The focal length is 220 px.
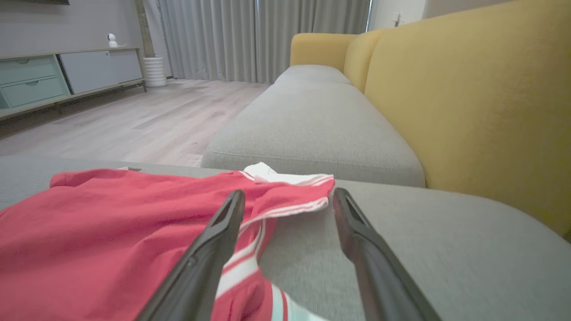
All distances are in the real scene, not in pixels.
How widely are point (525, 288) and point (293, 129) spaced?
505 millimetres

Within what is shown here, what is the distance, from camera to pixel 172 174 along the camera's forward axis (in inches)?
14.08

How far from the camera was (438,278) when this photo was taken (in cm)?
20.2

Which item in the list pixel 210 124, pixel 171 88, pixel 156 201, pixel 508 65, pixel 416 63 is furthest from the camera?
pixel 171 88

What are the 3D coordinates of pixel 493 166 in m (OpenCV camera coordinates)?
(0.394, -0.022, 0.404)

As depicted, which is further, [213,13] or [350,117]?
[213,13]

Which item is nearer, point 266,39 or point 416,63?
point 416,63

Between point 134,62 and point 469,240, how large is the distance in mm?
3164

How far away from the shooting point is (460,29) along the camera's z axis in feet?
1.613

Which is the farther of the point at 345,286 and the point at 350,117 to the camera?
the point at 350,117

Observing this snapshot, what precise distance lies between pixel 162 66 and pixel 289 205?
3.453 metres

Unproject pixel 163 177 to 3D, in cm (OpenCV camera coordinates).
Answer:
(-17.9, -0.1, 31.9)

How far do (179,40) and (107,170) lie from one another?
388.2cm

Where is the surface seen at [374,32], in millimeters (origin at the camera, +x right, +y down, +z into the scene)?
(577, -952, 1407)

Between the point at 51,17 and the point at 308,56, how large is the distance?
7.975 ft

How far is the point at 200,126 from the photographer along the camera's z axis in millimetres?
1642

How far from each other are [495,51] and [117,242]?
2.077ft

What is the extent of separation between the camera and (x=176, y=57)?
3.410m

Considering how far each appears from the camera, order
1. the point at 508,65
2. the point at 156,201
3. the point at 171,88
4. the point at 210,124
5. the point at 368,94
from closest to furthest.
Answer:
1. the point at 156,201
2. the point at 508,65
3. the point at 368,94
4. the point at 210,124
5. the point at 171,88

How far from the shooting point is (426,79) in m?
0.603

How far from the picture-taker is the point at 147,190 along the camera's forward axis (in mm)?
287

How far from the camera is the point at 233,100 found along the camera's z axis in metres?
2.373

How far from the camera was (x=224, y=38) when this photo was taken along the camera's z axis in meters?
3.205
